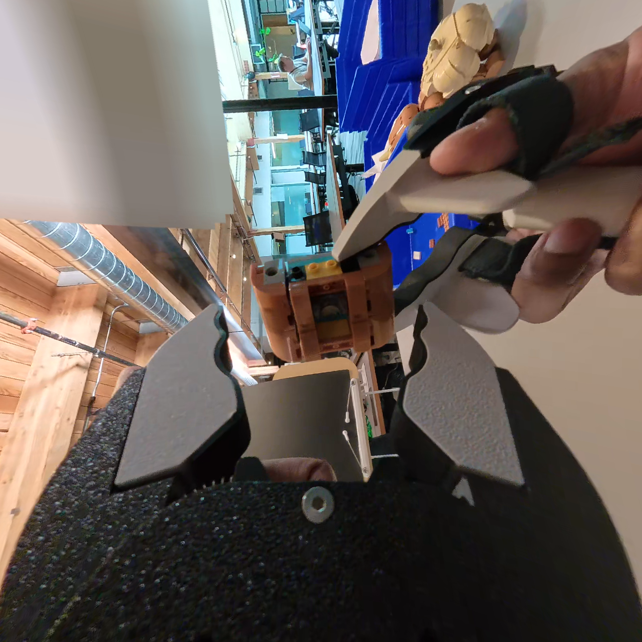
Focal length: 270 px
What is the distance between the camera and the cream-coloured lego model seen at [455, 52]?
30.3 centimetres
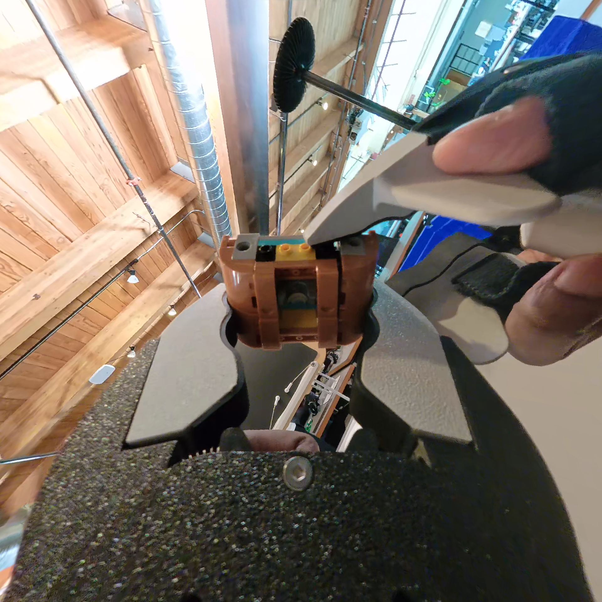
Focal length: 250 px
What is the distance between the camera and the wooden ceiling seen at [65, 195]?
214.7 centimetres
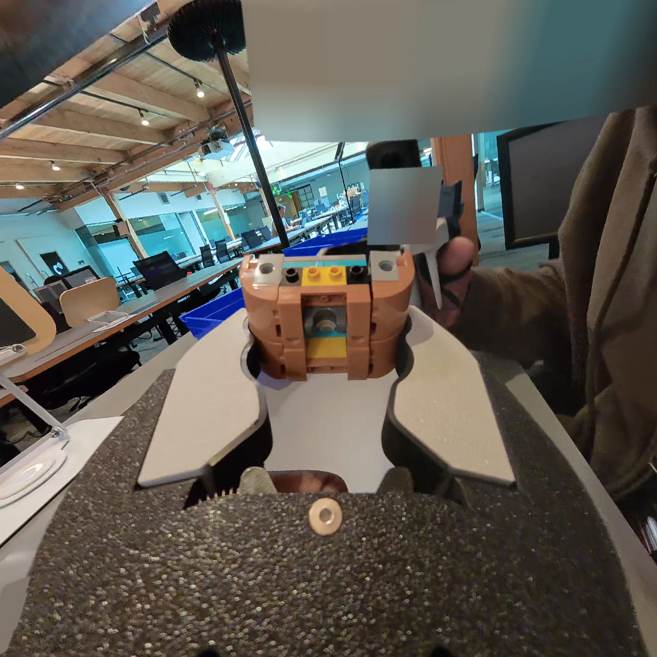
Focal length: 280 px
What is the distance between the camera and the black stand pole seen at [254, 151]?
147.9 centimetres
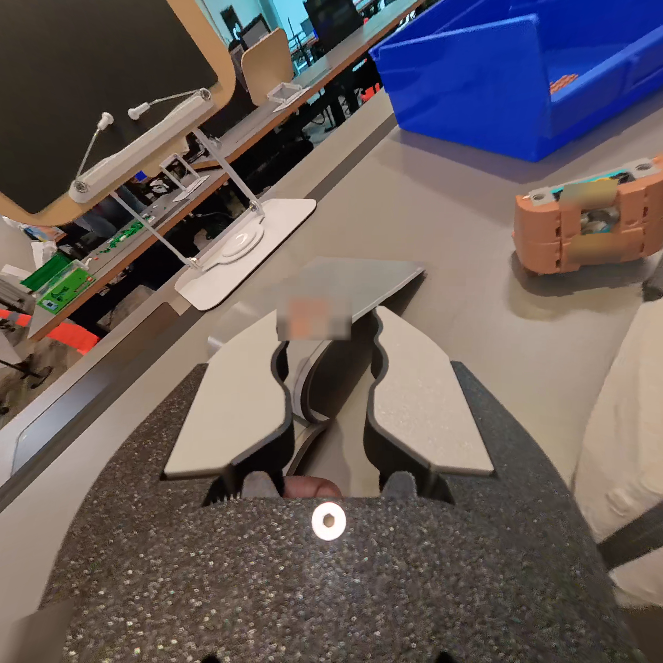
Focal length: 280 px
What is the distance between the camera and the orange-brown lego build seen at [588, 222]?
15.3 centimetres
